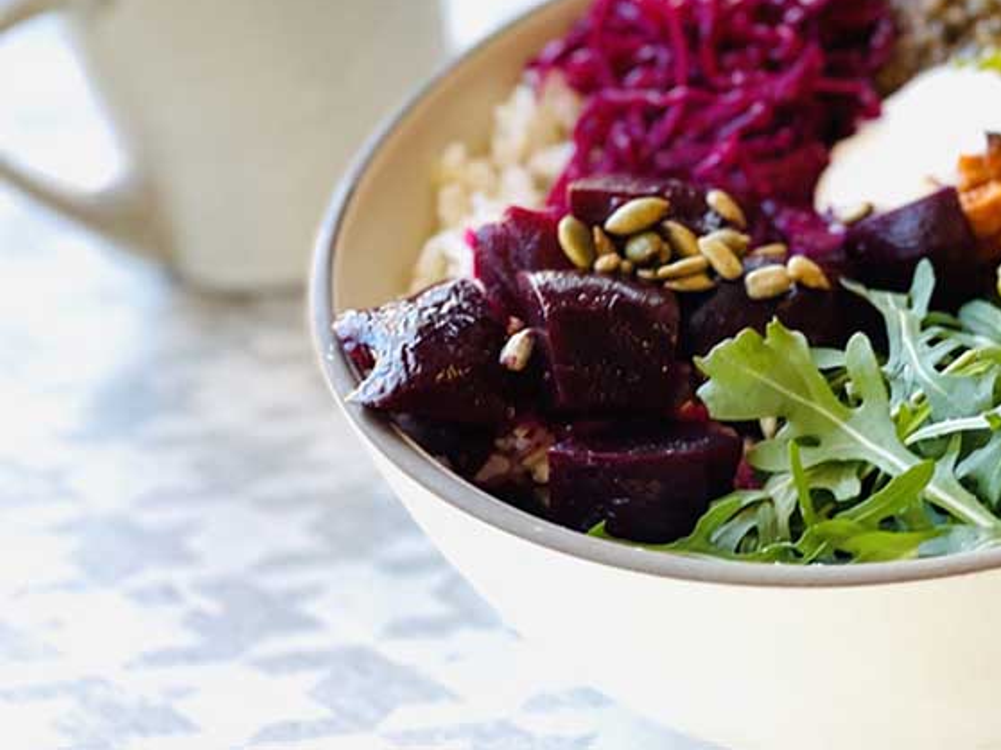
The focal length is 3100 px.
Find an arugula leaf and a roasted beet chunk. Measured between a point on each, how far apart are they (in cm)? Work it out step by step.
Arugula leaf: at (820, 409), depth: about 44.0 cm
Roasted beet chunk: at (641, 478), depth: about 43.7 cm
Offset across the image: about 2.7 cm
Depth offset = 44.0 - 43.7 = 0.3 cm
Straight-line distance = sqrt(offset across the image^2 + depth offset^2) = sqrt(2.7^2 + 0.3^2) = 2.7 cm
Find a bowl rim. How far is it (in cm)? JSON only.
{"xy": [982, 558], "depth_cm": 39.9}
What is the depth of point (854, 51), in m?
0.553
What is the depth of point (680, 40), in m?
0.542
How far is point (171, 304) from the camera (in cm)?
58.4
